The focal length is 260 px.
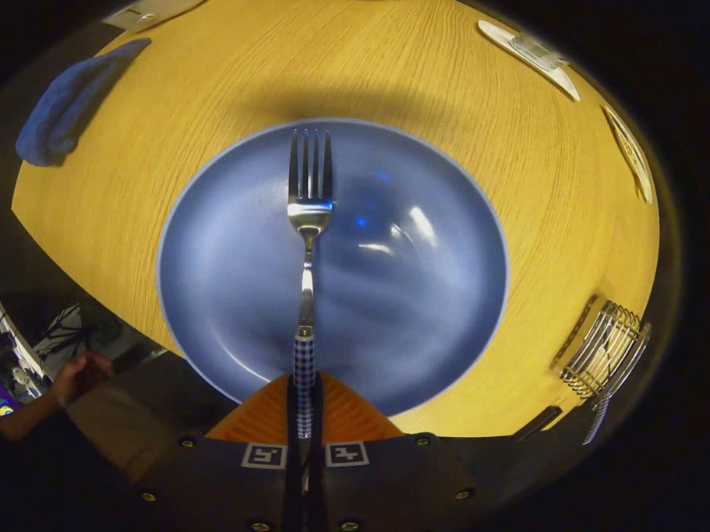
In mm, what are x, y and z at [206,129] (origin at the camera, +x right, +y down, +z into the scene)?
(-95, -111, 130)

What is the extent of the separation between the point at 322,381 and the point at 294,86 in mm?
208

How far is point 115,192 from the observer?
0.437 feet

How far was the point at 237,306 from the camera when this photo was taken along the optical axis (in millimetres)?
154

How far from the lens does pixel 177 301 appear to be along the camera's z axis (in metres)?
0.136

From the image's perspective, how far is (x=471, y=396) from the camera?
0.193 metres

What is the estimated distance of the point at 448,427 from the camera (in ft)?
0.673

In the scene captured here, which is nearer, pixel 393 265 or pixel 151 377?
pixel 393 265

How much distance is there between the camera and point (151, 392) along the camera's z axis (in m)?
0.202

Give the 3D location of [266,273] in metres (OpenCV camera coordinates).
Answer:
(-0.054, 0.005, 0.151)

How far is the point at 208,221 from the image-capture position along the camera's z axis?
131 millimetres

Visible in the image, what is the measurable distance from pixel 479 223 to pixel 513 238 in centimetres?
5.2

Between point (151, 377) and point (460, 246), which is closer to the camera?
point (460, 246)

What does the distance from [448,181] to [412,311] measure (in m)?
0.090

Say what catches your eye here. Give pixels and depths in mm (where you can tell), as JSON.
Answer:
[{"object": "wire cutlery holder", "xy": [604, 348]}, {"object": "blue cloth", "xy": [70, 103]}, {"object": "metal fork", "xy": [309, 219], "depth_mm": 135}, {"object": "blue plate", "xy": [425, 298], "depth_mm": 153}, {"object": "checked handle", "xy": [597, 422]}]

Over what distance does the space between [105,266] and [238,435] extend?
0.699ft

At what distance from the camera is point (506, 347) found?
18.1 centimetres

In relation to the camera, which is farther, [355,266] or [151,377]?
[151,377]
